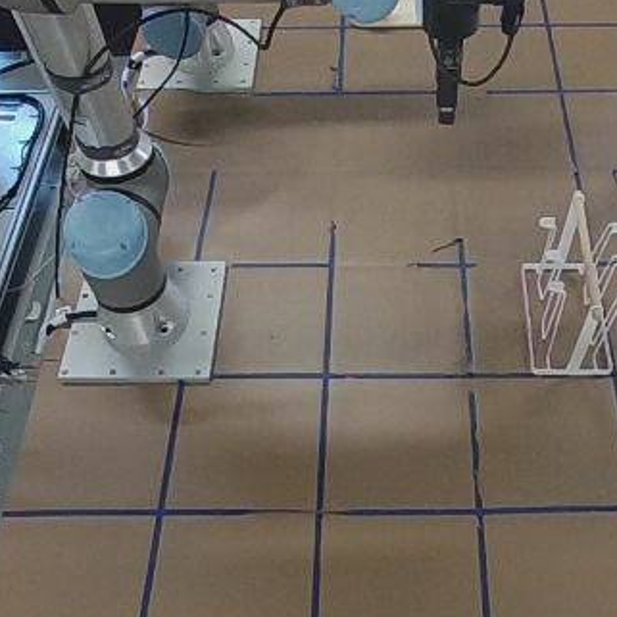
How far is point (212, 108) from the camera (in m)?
1.505
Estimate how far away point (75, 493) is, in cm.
108.1
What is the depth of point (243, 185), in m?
1.396
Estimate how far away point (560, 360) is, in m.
1.186
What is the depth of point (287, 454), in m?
1.111
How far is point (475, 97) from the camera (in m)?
1.526
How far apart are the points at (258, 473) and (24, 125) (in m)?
2.052
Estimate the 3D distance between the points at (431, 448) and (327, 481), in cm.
17.0
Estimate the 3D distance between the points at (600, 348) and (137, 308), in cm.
76.0
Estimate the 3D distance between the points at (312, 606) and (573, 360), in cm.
57.3
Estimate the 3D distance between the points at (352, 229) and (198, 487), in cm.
57.0
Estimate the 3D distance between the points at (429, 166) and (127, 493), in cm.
84.7
